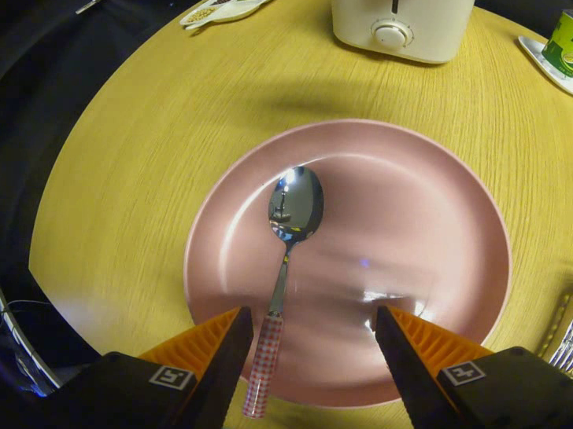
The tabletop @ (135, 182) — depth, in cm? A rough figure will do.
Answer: 22 cm
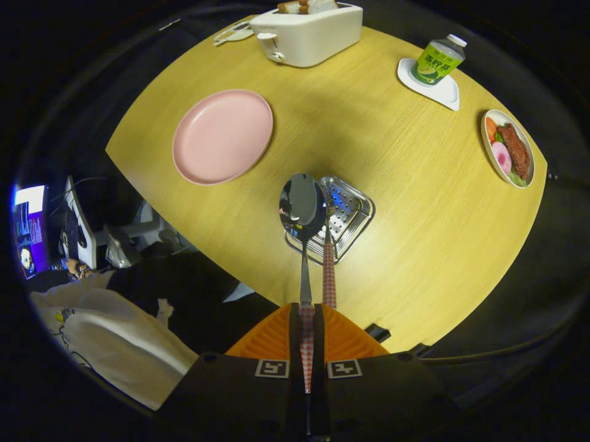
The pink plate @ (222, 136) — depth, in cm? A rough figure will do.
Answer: 32 cm
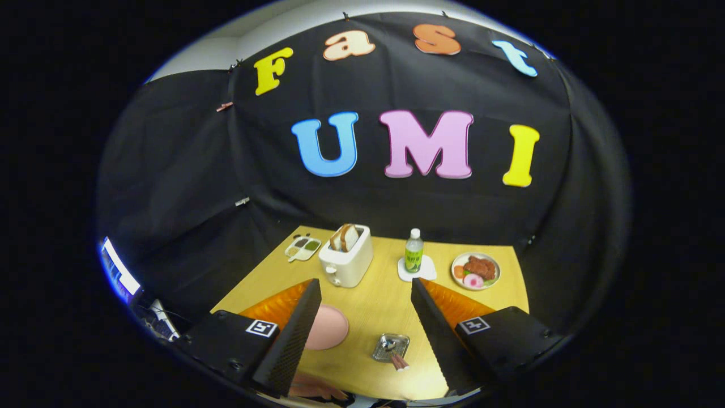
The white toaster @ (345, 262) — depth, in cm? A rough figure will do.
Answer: 55 cm
